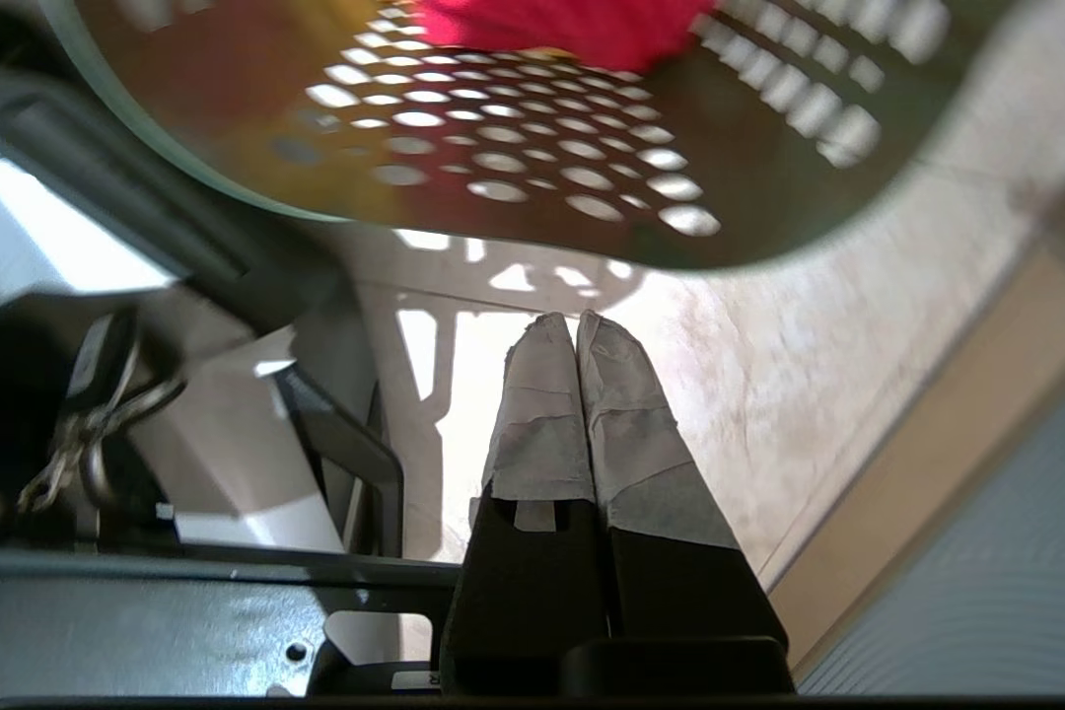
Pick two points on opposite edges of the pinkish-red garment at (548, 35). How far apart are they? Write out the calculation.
True size ≈ 15.7 cm
Opposite edges: (424, 35), (690, 35)
Size in the image = 690 − 424 = 266 px
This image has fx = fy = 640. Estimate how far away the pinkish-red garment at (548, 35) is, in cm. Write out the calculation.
Distance = focal length × true size / size in the image = 640 × 15.7 / 266 = 37.8 cm
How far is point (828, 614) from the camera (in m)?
0.759
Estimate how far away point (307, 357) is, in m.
0.383
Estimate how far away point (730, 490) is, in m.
0.755
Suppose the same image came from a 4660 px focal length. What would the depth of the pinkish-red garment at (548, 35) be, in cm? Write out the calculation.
Distance = focal length × true size / size in the image = 4660 × 15.7 / 266 = 275.0 cm
